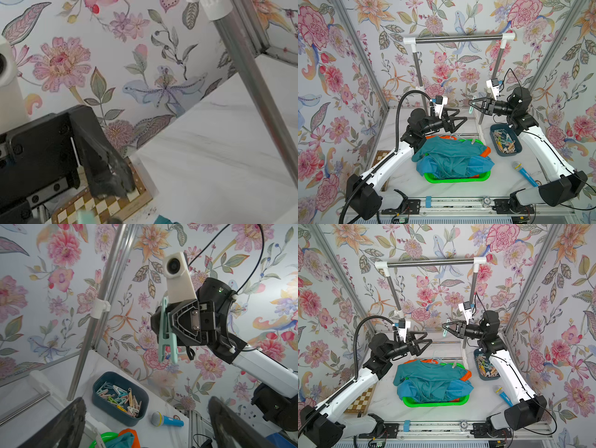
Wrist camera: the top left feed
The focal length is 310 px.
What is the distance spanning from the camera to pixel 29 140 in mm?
221

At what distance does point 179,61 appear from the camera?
0.895m

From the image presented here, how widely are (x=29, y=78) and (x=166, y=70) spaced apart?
378mm

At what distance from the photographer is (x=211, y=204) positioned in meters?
0.662

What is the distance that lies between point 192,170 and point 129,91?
10.17 inches

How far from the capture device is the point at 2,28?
0.668m

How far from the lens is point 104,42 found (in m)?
0.786

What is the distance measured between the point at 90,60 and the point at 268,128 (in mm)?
469

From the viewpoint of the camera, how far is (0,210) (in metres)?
0.219

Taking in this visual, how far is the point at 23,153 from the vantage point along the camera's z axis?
0.720 feet

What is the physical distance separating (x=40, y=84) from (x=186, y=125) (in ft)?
1.264

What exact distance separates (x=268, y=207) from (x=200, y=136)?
0.224 m

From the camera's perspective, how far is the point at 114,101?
0.867 meters

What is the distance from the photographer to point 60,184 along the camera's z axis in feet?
0.798

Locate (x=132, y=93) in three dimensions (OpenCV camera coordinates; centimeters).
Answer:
(-5.1, -5.0, 87.9)

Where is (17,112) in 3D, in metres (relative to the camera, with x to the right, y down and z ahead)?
(-0.098, 0.001, 0.219)

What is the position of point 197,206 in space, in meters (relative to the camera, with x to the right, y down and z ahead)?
(0.083, 0.164, 0.674)

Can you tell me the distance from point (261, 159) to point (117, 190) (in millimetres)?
513
